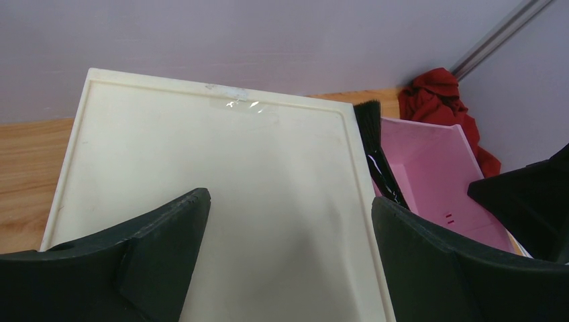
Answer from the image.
> Verify: the spot at pixel (x=361, y=68) has smaller depth from the camera than the spot at pixel (x=500, y=257). Return a boolean.
False
> The spot at pixel (x=493, y=186) or the spot at pixel (x=440, y=241), which one's closer?
The spot at pixel (x=440, y=241)
> closest to cam between the spot at pixel (x=304, y=231) and the spot at pixel (x=461, y=21)?
The spot at pixel (x=304, y=231)
> I want to know how far the spot at pixel (x=243, y=302) is from the camera.
137 mm
